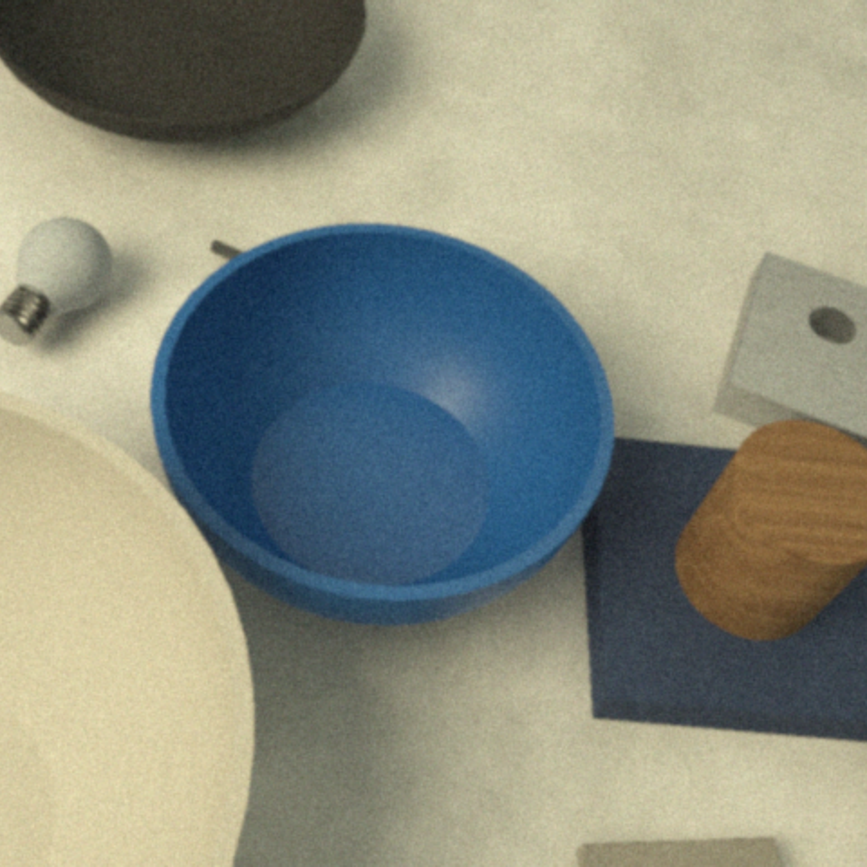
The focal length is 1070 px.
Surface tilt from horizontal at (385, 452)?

0°

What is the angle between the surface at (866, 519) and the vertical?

90°

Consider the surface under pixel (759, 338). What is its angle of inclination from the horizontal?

0°

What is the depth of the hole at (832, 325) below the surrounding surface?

1.7 cm

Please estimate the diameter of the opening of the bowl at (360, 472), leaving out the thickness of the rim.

14.1 cm

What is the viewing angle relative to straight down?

35°

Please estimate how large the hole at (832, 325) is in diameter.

2.0 cm

